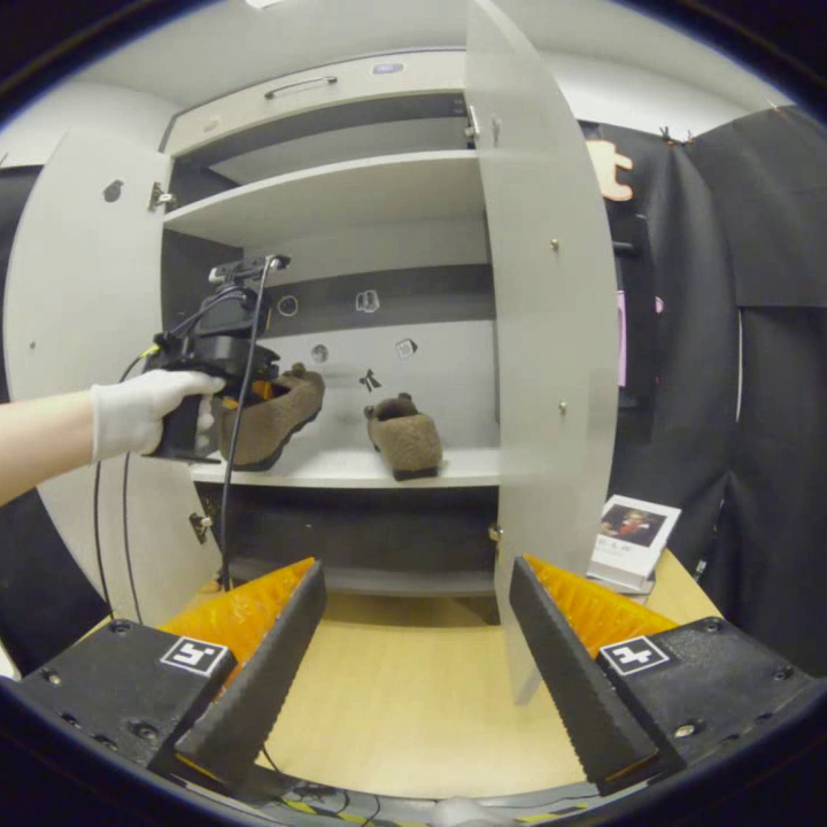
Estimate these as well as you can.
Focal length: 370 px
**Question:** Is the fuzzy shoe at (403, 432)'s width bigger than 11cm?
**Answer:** no

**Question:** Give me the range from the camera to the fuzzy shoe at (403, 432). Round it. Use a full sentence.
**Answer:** The fuzzy shoe at (403, 432) sits 42cm from the camera.

